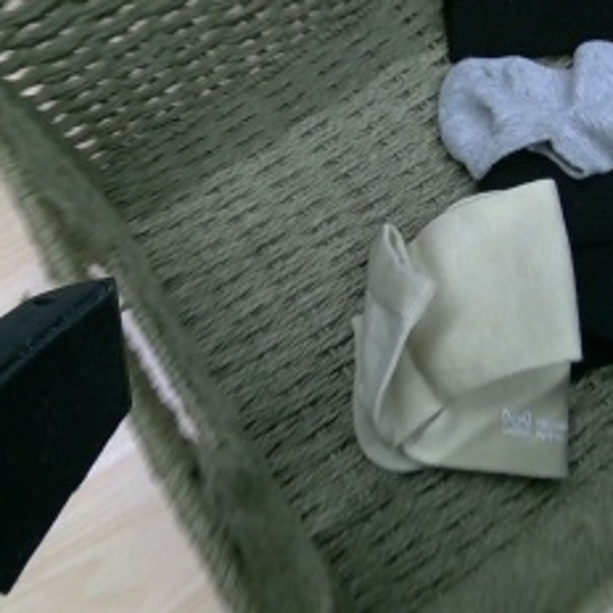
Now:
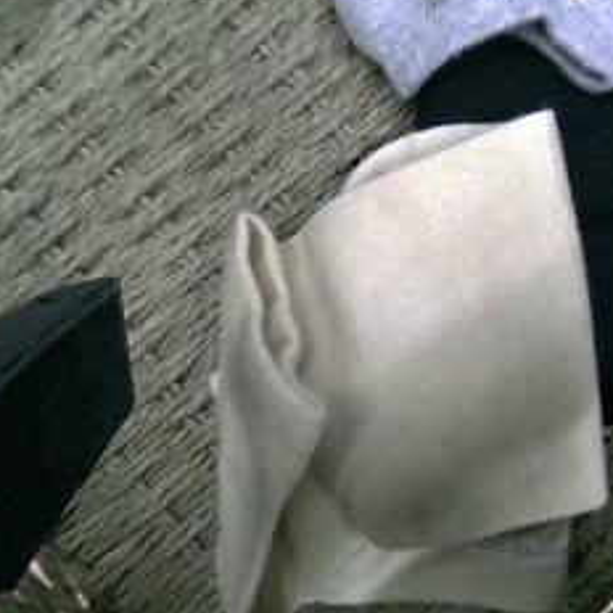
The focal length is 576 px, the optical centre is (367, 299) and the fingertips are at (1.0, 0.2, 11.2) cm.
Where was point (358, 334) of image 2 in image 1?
[448, 278]
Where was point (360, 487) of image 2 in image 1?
[443, 357]
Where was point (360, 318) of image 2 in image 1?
[449, 270]
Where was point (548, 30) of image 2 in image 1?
[552, 145]
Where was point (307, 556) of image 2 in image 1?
[408, 413]
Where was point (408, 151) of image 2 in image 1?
[477, 197]
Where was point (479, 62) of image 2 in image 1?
[517, 162]
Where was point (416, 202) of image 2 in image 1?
[482, 216]
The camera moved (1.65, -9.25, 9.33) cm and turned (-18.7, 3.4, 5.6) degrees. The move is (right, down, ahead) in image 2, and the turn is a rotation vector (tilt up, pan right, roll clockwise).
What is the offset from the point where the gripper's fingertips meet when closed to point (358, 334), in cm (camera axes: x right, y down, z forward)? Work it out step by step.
In image 1: (448, 278)
Lens distortion: small
Without the rotation = (448, 278) rotated by (18.7, -3.4, -5.6) degrees = (405, 75)
Shift in y = 75 - 334 = -259 px
Pixels from centre = 75 - 299 = -224 px
Depth = (focal length * move down - pixels from centre * move ahead) / shift = (576 * (-9.25) - (-224) * 9.33) / (-259) = (-5328 - (-2089.92)) / (-259) = -3238.08 / (-259) = 12.5 cm
Right of the camera = (x - centre x) * depth / focal length = (358 - 367) * 12.5 / 576 = -0.2 cm
Down from the camera = (y - centre y) * depth / focal length = (334 - 299) * 12.5 / 576 = 0.8 cm
From the fingertips = (right, down, depth) - fingertips = (-0.2, 0.8, 12.5) - (1.0, 0.2, 11.2) = (-1.2, 0.6, 1.3) cm
Between the fingers? maybe
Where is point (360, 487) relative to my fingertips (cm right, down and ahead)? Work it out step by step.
In image 1: (443, 357)
Lens distortion: small
Without the rotation = (443, 357) rotated by (18.7, -3.4, -5.6) degrees = (406, 161)
Shift in y = 161 - 487 = -326 px
Pixels from centre = 161 - 299 = -138 px
Depth = (focal length * move down - pixels from centre * move ahead) / shift = (576 * (-9.25) - (-138) * 9.33) / (-326) = (-5328 - (-1287.54)) / (-326) = -4040.46 / (-326) = 12.4 cm
Right of the camera = (x - centre x) * depth / focal length = (360 - 367) * 12.4 / 576 = -0.2 cm
Down from the camera = (y - centre y) * depth / focal length = (487 - 299) * 12.4 / 576 = 4.0 cm
From the fingertips = (right, down, depth) - fingertips = (-0.2, 4.0, 12.4) - (1.0, 0.2, 11.2) = (-1.2, 3.8, 1.2) cm
Between the fingers? no
